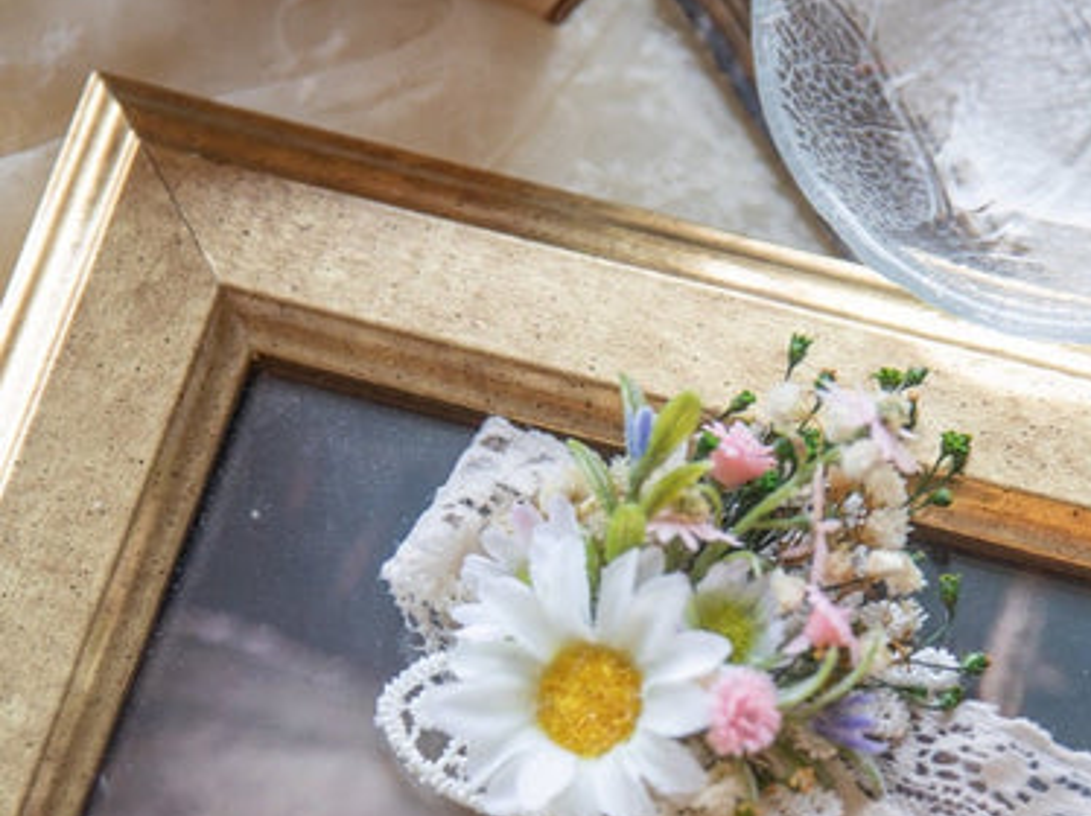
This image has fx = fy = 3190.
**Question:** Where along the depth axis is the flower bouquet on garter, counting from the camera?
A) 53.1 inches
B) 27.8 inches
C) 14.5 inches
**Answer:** C

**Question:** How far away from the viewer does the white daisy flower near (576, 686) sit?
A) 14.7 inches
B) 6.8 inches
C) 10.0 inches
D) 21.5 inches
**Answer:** A

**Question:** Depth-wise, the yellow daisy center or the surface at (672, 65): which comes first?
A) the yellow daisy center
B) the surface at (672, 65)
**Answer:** A

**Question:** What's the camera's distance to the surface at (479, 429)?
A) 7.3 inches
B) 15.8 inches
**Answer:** B

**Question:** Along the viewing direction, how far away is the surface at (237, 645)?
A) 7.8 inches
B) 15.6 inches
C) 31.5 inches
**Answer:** B

